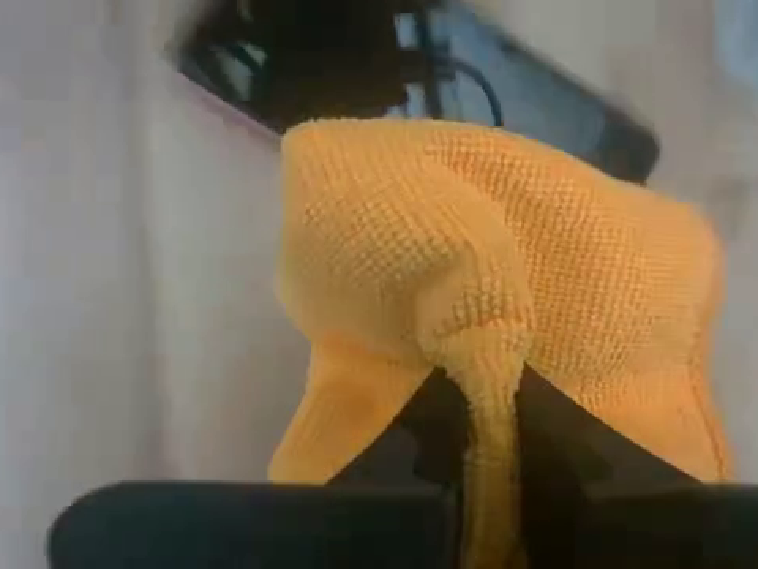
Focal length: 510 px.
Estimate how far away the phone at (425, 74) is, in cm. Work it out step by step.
Physical span: about 14.1 cm
Endpoints: (177, 41), (605, 99)
Span in pixels = sqrt((605 - 177)^2 + (99 - 41)^2) = 432 px
Depth = focal length * physical span / span in pixels = 510 * 14.1 / 432 = 16.6 cm
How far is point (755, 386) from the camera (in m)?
0.17
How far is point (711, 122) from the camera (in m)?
0.18
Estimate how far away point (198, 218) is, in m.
0.15
